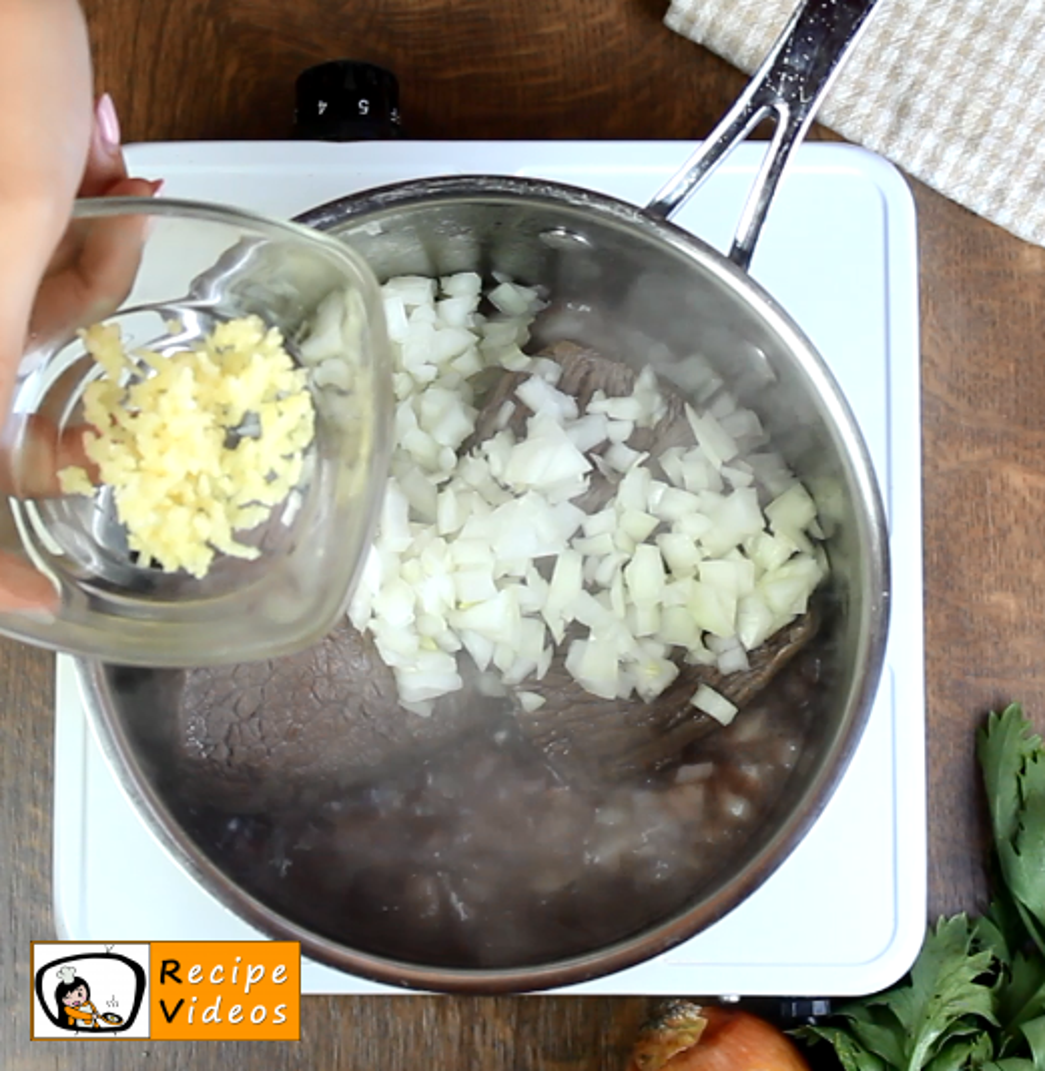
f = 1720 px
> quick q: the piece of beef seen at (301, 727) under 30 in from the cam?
yes
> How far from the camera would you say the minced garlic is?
15.7 in
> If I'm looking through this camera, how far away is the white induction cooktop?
20.5 in
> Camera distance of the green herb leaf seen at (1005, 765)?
20.3 in
